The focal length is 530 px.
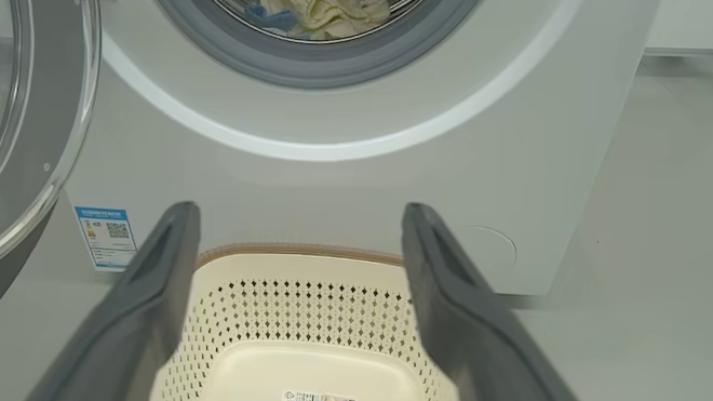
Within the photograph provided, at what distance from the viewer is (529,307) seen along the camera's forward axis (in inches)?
28.09

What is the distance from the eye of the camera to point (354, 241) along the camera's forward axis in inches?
24.95

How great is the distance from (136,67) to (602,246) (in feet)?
2.21

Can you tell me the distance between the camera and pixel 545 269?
2.166ft

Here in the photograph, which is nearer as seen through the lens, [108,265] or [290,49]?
[290,49]

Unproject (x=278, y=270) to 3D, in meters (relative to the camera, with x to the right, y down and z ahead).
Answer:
(-0.086, 0.078, 0.588)

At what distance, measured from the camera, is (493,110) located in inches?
20.10

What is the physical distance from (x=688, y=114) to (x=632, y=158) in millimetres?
242

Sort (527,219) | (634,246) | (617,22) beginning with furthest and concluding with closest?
(634,246)
(527,219)
(617,22)

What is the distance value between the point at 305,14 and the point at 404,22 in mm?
166

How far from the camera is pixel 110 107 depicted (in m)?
0.51

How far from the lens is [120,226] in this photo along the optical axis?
62.9cm

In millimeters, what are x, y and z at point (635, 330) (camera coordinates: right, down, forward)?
(337, 156, 695)

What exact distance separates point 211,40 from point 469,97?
25.5cm

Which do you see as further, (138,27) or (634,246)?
(634,246)

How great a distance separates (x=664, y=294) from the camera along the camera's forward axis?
0.74m

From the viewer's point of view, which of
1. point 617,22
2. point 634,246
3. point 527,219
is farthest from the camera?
point 634,246

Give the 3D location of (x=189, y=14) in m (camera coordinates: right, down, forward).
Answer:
(-0.154, -0.171, 0.463)

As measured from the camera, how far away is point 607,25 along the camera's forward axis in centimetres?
45.4

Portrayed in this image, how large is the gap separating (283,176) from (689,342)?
0.52 metres

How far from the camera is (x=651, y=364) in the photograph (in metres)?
0.66

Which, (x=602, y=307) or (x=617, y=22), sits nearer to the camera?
(x=617, y=22)

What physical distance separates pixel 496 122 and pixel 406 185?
11.4 cm
